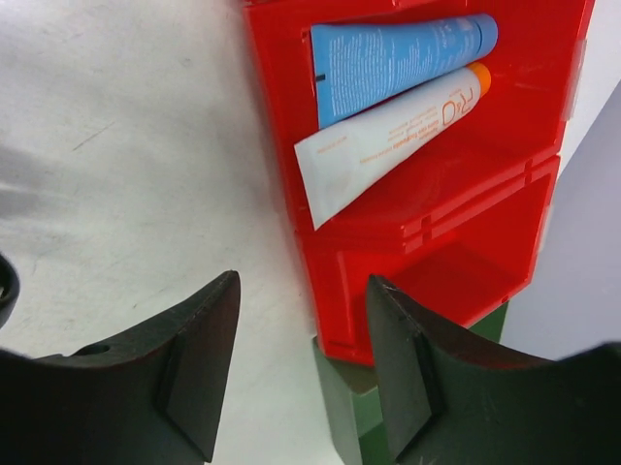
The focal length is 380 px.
Would the gripper still be short of the white tube at x=388, y=141 after advancing 6 cm in the direction it points?
A. Yes
B. No
Answer: A. Yes
Would the hand remain short of the blue tube at x=398, y=58 following a 30 cm forward move along its axis?
A. Yes
B. No
Answer: B. No
If I wanted my jaws lined up with the blue tube at x=398, y=58, how far would I slide sideways?
A. 5 cm right
B. 5 cm left
Answer: A. 5 cm right
